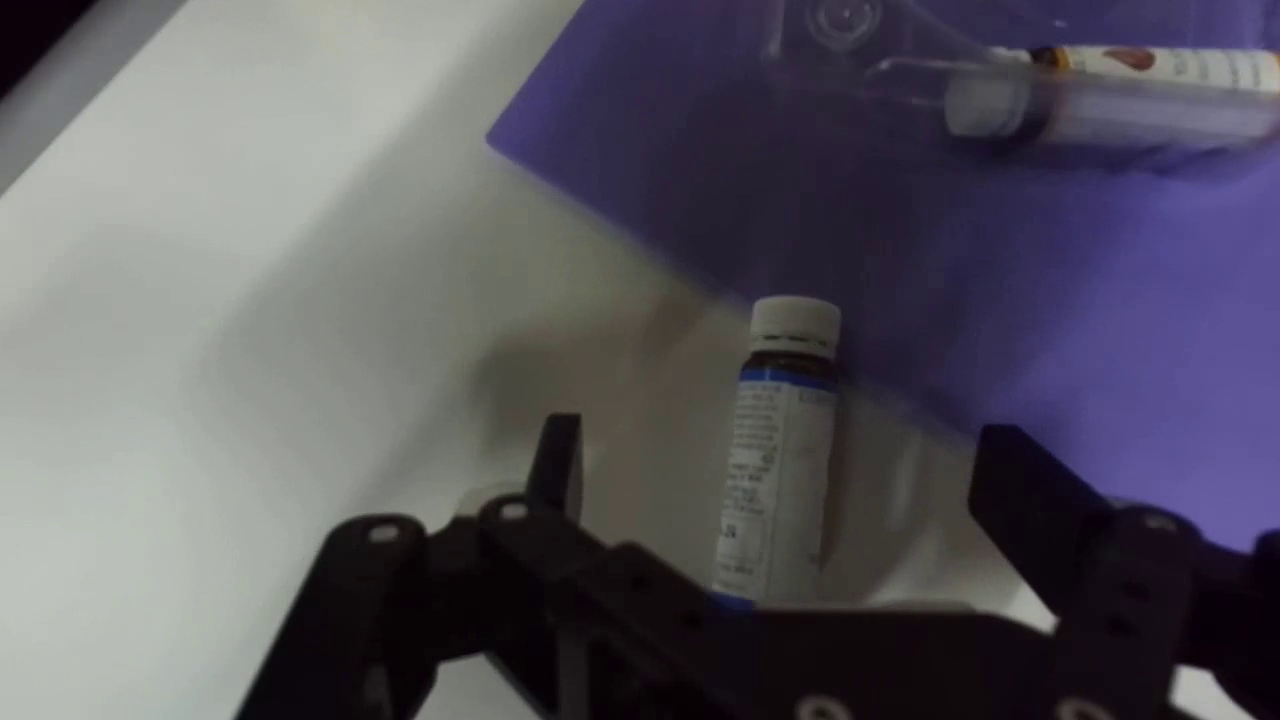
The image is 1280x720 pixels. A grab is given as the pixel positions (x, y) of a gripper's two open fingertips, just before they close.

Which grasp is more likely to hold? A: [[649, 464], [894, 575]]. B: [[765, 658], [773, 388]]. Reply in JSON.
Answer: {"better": "A", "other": "finger_hits_object"}

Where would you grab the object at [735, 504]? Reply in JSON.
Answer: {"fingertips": [[684, 433], [870, 458]]}

